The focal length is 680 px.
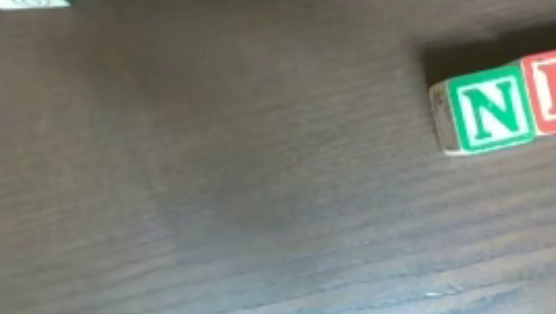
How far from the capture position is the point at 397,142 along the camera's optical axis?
11.06 inches

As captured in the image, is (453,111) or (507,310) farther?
(507,310)

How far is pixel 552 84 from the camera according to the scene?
25.2 centimetres

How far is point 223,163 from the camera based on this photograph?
0.919ft

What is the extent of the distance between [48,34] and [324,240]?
14.3 cm

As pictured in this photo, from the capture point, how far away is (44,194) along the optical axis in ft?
0.92

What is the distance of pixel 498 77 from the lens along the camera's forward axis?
251mm

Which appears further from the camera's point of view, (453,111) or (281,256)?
(281,256)

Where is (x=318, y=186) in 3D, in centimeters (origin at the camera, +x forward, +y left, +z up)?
(28.0, -1.7, -1.1)

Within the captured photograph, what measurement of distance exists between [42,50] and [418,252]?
0.579 feet

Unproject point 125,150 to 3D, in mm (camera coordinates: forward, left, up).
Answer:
(280, 63, 3)

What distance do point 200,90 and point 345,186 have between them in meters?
0.07

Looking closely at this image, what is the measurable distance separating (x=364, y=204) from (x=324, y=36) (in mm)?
72

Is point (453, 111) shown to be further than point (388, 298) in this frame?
No

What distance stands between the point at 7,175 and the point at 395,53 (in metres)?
0.17

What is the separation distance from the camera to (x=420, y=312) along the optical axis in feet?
0.92

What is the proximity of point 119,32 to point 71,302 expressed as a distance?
0.11m

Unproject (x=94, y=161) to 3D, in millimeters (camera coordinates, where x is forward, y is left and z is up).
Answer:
(279, 76, -1)

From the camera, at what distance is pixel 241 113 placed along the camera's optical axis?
0.919 ft

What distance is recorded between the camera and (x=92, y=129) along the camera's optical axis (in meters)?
0.28

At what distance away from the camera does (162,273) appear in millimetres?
280
